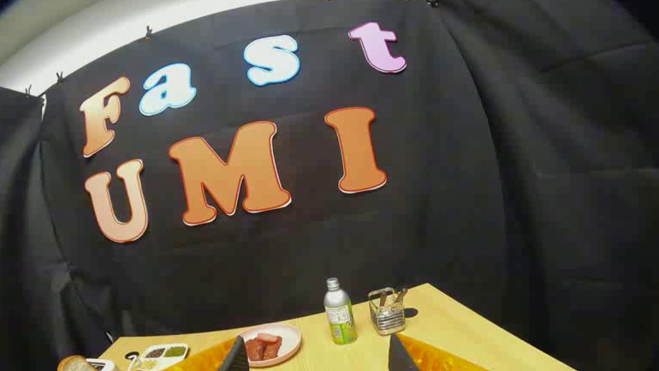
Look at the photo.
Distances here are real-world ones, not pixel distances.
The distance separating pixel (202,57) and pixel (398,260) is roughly 109.9 centimeters.
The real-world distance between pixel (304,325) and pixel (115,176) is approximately 92.0 centimeters.
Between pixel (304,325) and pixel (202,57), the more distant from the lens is pixel (202,57).
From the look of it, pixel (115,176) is 84.7 centimeters from the camera.
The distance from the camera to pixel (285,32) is 90.5 centimeters.
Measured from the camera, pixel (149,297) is 83.3 centimeters away.
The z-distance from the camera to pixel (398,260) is 86.9 centimeters.
